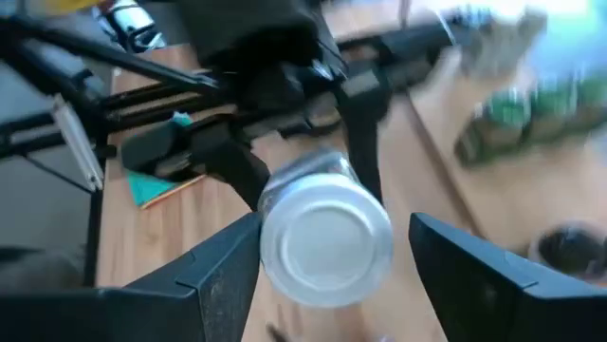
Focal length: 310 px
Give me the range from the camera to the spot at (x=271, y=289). 40.7 centimeters
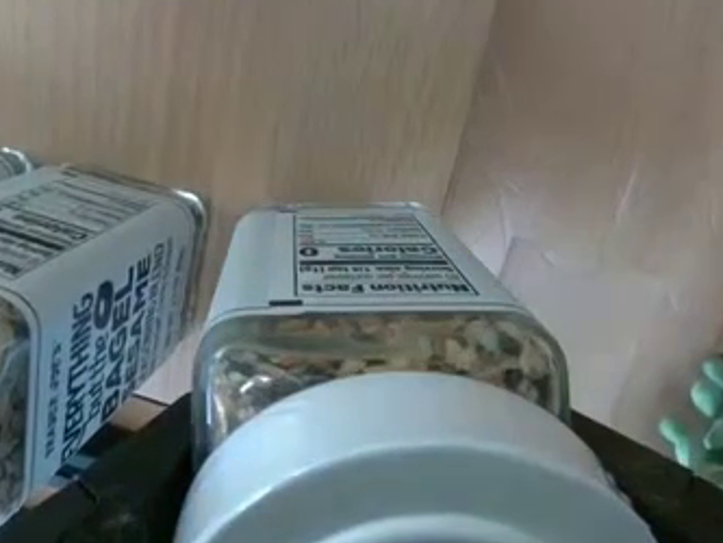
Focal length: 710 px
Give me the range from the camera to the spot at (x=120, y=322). 13.3 centimeters
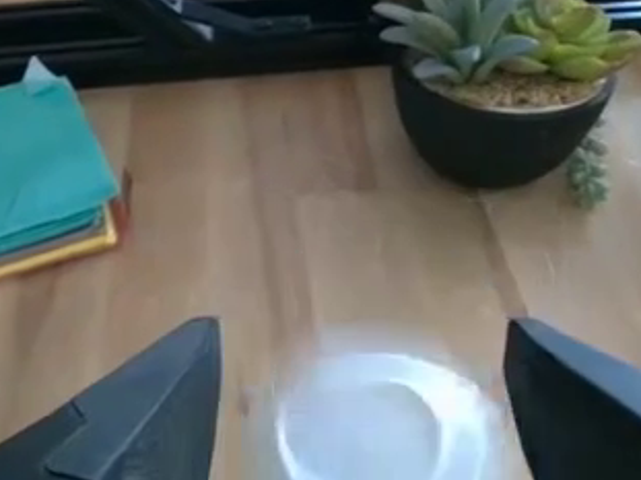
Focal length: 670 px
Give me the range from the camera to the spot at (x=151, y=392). 7.6 centimeters
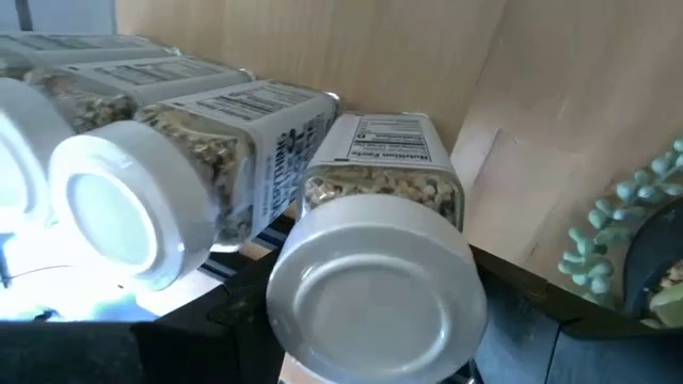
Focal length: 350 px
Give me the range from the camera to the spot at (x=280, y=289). 6.9 centimeters
